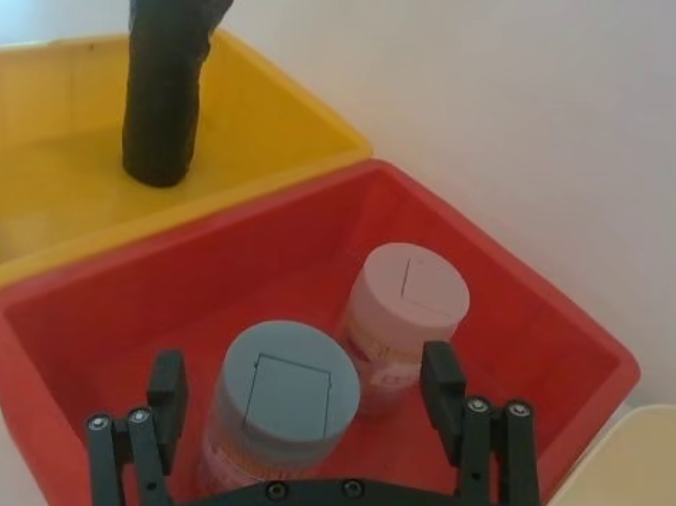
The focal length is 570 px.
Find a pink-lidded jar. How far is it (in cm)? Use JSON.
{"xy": [404, 310], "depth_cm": 23.3}
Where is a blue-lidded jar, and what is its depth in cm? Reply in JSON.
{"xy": [282, 400], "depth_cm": 18.5}
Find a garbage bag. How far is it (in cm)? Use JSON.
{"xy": [174, 40], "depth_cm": 30.6}
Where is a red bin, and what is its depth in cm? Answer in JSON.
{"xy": [104, 323], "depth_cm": 24.9}
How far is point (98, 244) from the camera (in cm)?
23.5
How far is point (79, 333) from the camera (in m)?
0.24
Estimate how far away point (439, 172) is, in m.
0.38
